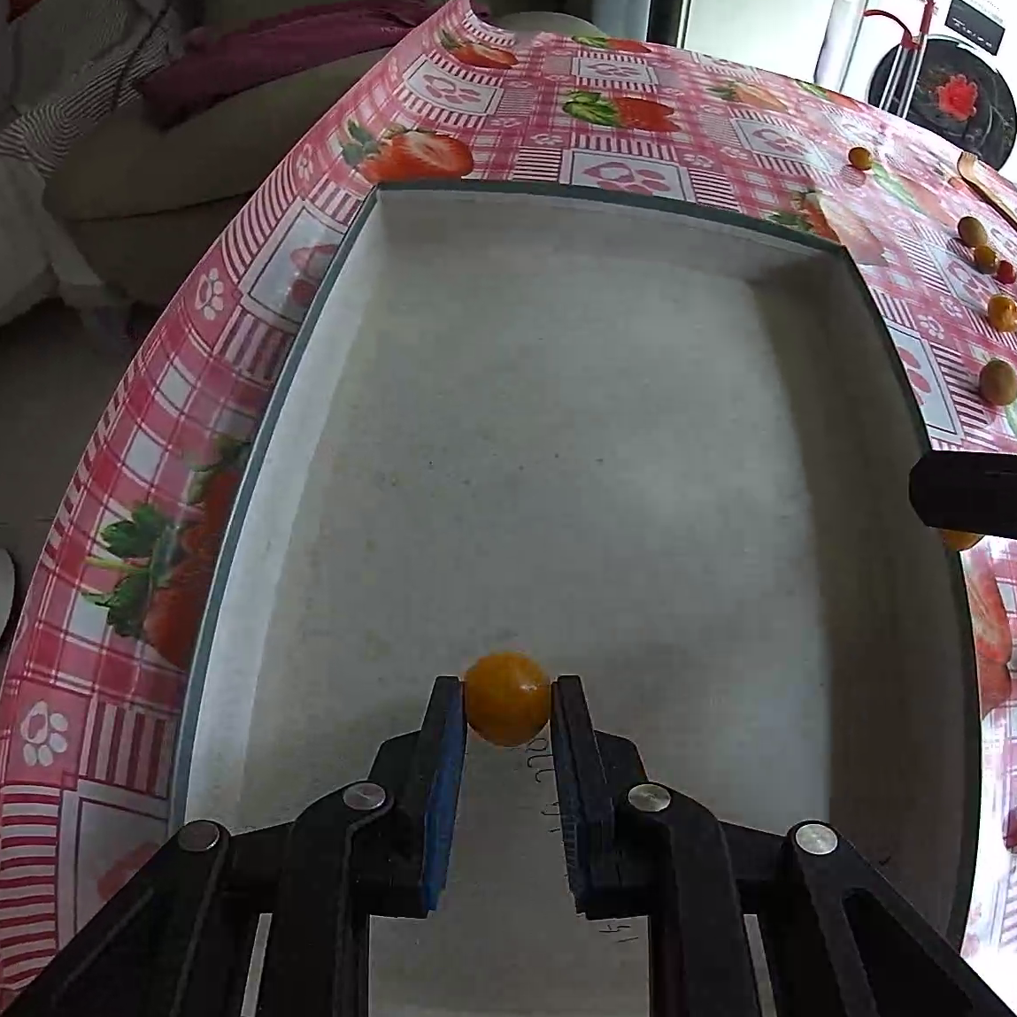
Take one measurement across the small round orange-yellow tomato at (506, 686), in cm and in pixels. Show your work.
Physical size ≈ 2.2 cm
Edges: (505, 651), (509, 747)
Size in the image = √((509 − 505)² + (747 − 651)²) = 96 px
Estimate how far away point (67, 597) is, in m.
0.11
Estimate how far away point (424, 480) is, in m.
0.17
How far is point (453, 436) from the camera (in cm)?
17.5
